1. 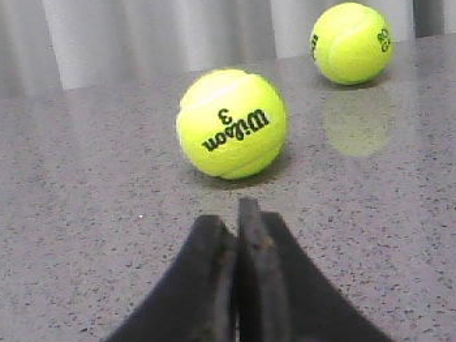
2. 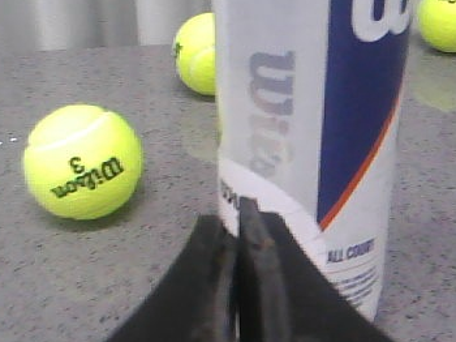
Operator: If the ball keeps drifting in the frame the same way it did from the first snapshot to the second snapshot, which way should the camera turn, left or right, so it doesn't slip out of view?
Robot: Left
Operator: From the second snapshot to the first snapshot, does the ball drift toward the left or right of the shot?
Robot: Right
